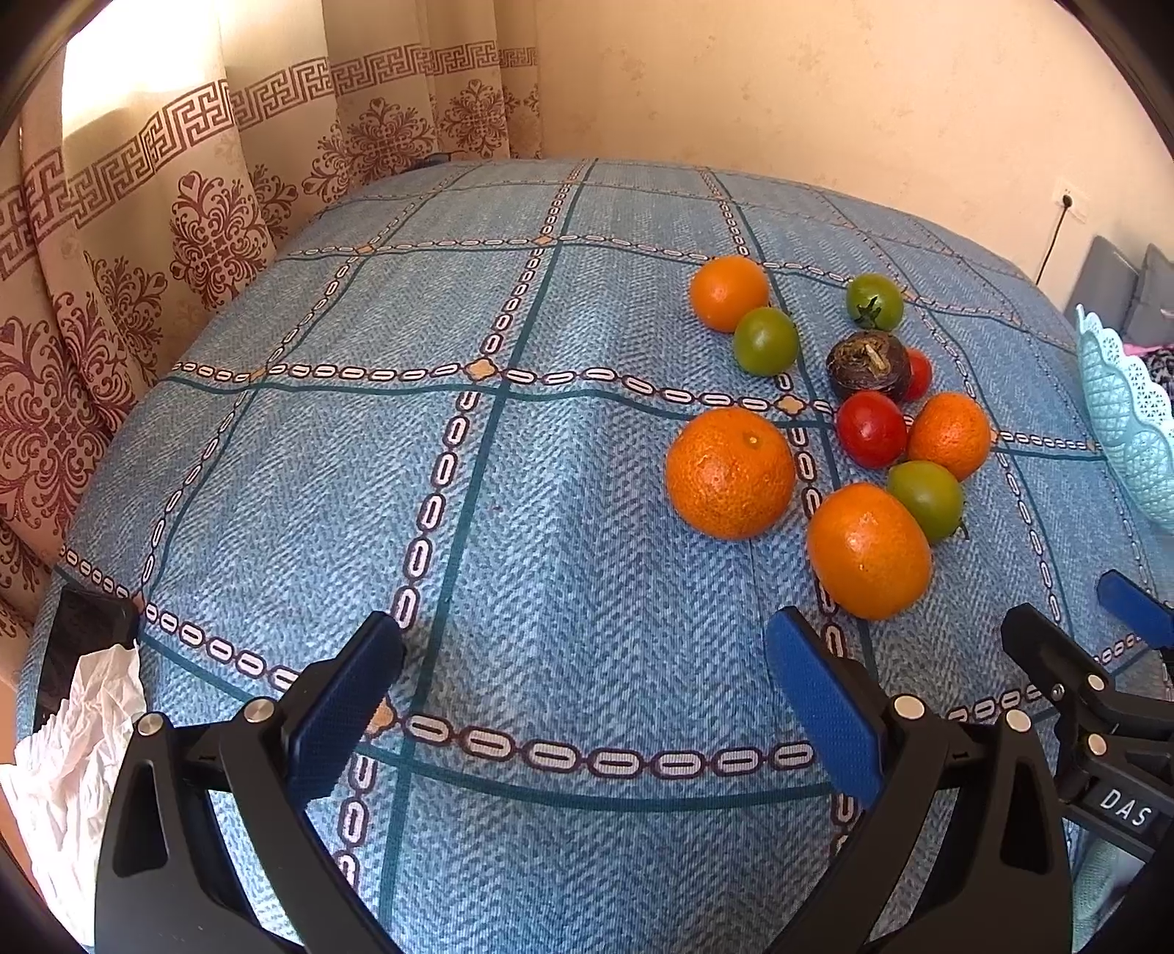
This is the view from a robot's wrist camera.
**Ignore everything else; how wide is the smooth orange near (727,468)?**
Looks like 37 millimetres.

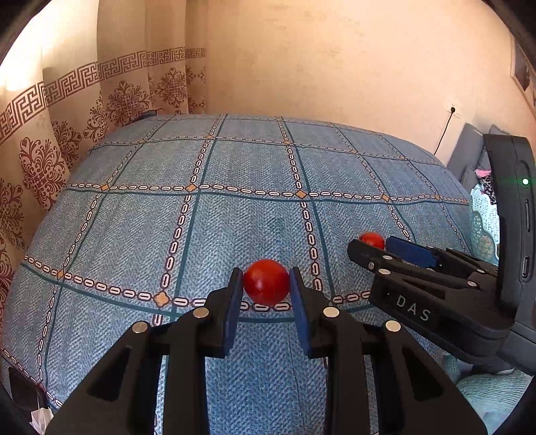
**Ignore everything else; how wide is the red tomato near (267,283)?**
Looks like 28 millimetres.

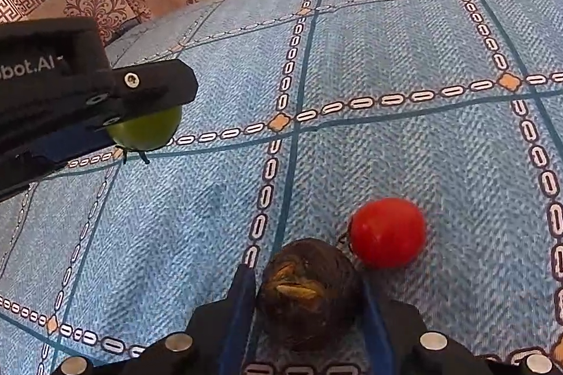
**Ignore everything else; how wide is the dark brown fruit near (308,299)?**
Looks like 34 millimetres.

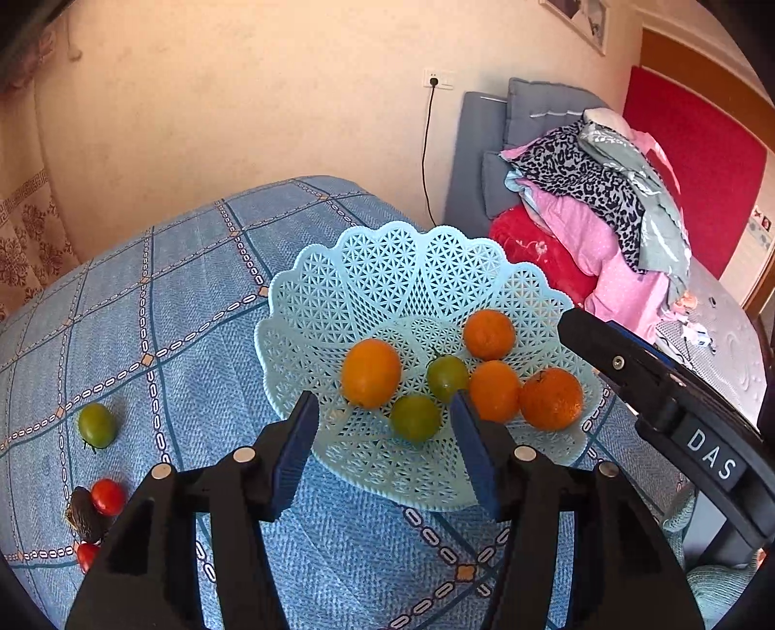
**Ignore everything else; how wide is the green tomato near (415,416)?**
Looks like 29 millimetres.

